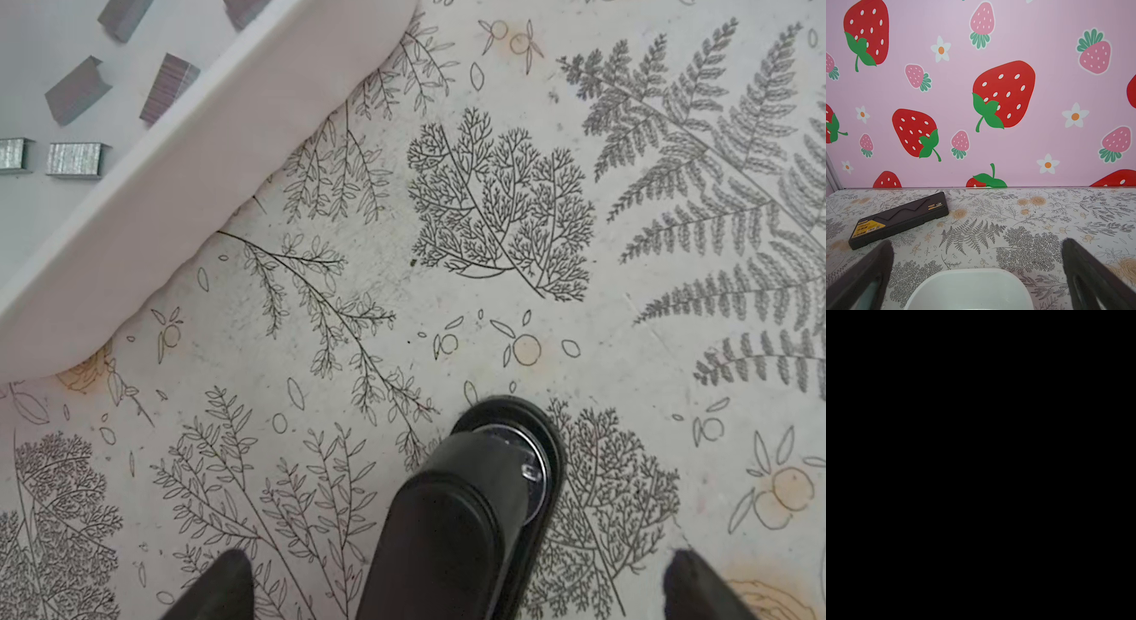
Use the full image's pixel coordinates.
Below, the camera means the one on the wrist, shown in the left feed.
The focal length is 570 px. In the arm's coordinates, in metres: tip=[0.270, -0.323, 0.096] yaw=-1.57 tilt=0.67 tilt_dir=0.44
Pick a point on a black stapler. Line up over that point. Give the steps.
Black stapler: at (471, 484)
Where the gripper would land: (503, 524)
Offset right in the picture ≈ -0.006 m
Offset up in the picture ≈ 0.008 m
Picture right, in the arm's axes = (cos(yaw), sin(yaw)) = (cos(-1.57), sin(-1.57)) = (0.001, -1.000)
Picture up, in the arm's axes = (-sin(yaw), cos(yaw)) = (1.000, 0.001)
Move = offset right * picture right + offset up * picture up = -0.006 * (0.001, -1.000) + 0.008 * (1.000, 0.001) = (0.008, 0.006) m
Goal = tip + move = (0.270, -0.323) + (0.008, 0.006) = (0.278, -0.317) m
Length of the move = sqrt(0.008^2 + 0.006^2) = 0.010 m
Lined up already (within 0.02 m)? 0.010 < 0.02, so yes
